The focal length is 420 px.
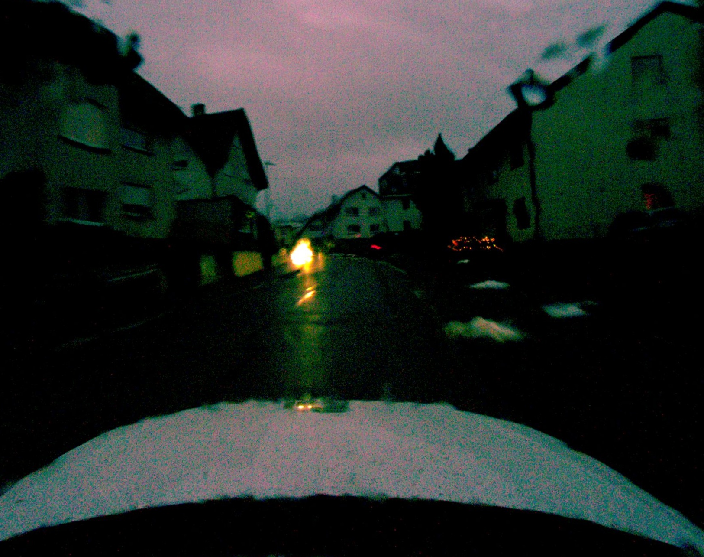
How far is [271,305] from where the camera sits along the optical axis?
438 inches

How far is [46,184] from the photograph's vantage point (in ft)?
37.4

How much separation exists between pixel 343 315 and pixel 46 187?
31.7 ft

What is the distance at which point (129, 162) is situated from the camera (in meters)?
16.1

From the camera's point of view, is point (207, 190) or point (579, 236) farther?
point (207, 190)

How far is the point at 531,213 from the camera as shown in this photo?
1967cm

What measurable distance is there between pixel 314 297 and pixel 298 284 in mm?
5048

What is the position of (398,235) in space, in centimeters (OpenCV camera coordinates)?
(447, -427, 4250)

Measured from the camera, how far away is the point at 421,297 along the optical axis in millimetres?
11917

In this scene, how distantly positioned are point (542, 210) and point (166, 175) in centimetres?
1669

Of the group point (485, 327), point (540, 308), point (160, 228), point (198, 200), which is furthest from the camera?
point (198, 200)

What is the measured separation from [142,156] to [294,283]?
8451mm

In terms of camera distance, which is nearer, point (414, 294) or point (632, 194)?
point (414, 294)

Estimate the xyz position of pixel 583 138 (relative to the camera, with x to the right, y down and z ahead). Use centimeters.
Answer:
(988, -593, 1866)

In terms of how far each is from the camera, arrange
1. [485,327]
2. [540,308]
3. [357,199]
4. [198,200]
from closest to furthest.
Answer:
[485,327] < [540,308] < [198,200] < [357,199]

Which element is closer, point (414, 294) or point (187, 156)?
point (414, 294)

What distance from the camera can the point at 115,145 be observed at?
45.0 ft

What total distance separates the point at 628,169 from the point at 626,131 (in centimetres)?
159

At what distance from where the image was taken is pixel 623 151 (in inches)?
735

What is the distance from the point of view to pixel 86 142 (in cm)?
1262

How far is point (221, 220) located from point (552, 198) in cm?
1642

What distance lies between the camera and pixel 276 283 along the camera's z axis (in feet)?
60.5

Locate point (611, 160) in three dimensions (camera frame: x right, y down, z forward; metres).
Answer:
(10.94, -4.98, 18.69)
